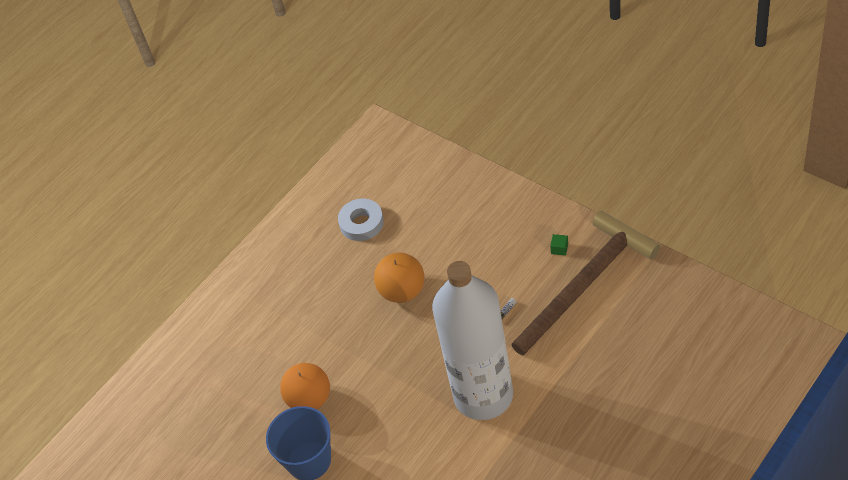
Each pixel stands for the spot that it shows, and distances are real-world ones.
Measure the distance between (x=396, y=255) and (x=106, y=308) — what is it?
1328mm

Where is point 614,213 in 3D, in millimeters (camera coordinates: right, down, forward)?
(443, -62, 3110)

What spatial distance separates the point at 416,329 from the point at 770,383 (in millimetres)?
524

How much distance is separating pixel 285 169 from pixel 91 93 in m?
0.64

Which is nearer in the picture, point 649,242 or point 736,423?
point 736,423

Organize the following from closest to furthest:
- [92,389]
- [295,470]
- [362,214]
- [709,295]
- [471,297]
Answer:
[471,297] → [295,470] → [709,295] → [362,214] → [92,389]

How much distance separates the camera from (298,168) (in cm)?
332.5

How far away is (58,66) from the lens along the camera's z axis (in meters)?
3.67

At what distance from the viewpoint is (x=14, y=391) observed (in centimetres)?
304.0

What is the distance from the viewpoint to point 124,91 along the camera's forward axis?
11.717 ft

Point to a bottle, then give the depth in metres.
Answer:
(473,344), 1.755 metres

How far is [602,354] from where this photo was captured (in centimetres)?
195.5

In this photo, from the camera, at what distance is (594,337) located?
6.476ft

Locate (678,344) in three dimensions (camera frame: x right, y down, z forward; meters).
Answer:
(0.371, 0.152, 1.947)

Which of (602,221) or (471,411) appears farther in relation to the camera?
(602,221)

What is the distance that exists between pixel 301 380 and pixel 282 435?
8.3cm

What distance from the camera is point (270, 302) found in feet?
6.86

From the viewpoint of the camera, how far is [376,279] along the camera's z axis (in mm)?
2025
